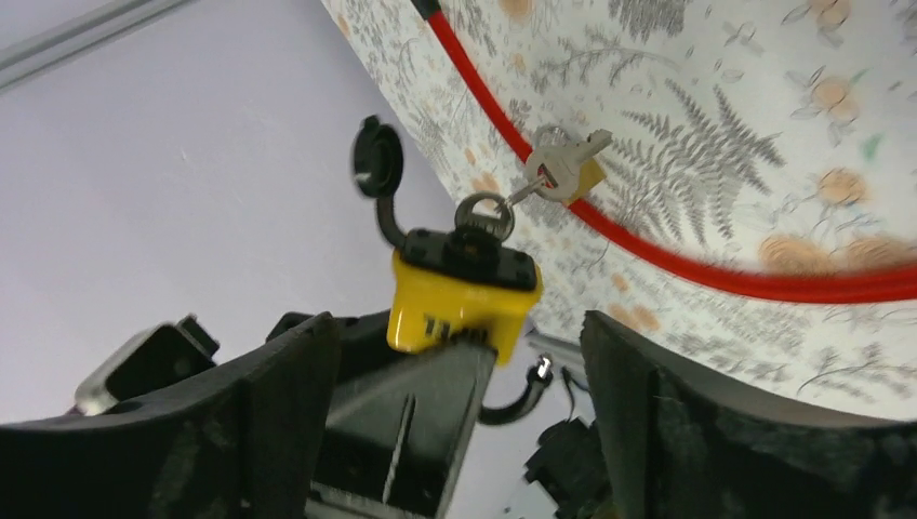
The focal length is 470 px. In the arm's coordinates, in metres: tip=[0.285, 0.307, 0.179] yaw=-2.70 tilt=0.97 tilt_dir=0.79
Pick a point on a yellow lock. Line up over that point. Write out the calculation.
Yellow lock: at (447, 307)
Where the gripper would land: (460, 322)
Gap right in the picture ≈ -0.005 m
Gap up in the picture ≈ 0.007 m
Picture right, in the arm's axes = (cos(yaw), sin(yaw)) = (cos(-2.70), sin(-2.70)) = (-0.904, -0.427)
Picture up, in the arm's axes = (-sin(yaw), cos(yaw)) = (0.427, -0.904)
Move = gap right × picture right + gap up × picture up = -0.005 × (-0.904, -0.427) + 0.007 × (0.427, -0.904) = (0.008, -0.004) m
Target = tip + move = (0.285, 0.307) + (0.008, -0.004) = (0.293, 0.303) m
Length of the move = √(0.008² + (-0.004)²) = 0.009 m
Lined up before moving (within 0.02 m)? 0.009 < 0.02, so yes
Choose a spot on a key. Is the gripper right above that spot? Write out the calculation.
Key: at (555, 161)
Where the gripper would land: (460, 322)
Gap right in the picture ≈ -0.088 m (measured in the arm's xy plane; from this camera angle, the point appears right of the landing spot)
Gap up in the picture ≈ -0.133 m (measured in the arm's xy plane; from this camera angle, the point appears above the landing spot)
Picture right, in the arm's axes = (cos(yaw), sin(yaw)) = (cos(-2.70), sin(-2.70)) = (-0.904, -0.427)
Picture up, in the arm's axes = (-sin(yaw), cos(yaw)) = (0.427, -0.904)
Move = gap right × picture right + gap up × picture up = -0.088 × (-0.904, -0.427) + (-0.133) × (0.427, -0.904) = (0.023, 0.158) m
Target = tip + move = (0.285, 0.307) + (0.023, 0.158) = (0.308, 0.465) m
Length of the move = √(0.023² + 0.158²) = 0.160 m
Lined up (within 0.02 m)? 0.160 ≥ 0.02, so no
